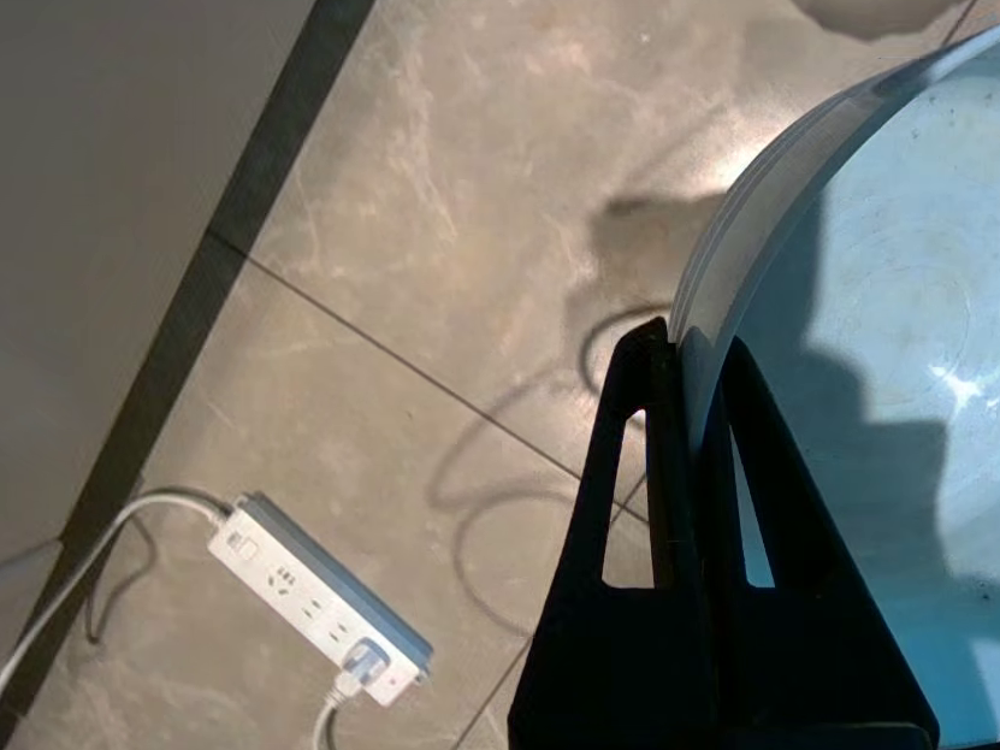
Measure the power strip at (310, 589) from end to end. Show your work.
Physical span ≈ 22.2 cm
Edge pixels: (230, 516), (413, 683)
Apparent span = sqrt((413 - 230)^2 + (683 - 516)^2) = 248 px
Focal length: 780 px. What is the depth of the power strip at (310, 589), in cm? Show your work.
Depth = focal length * physical span / apparent span = 780 * 22.2 / 248 = 69.8 cm
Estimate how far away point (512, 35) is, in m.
0.589
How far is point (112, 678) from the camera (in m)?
0.788
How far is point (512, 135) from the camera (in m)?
0.606
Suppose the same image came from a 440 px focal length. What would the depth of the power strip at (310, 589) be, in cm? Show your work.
Depth = focal length * physical span / apparent span = 440 * 22.2 / 248 = 39.4 cm
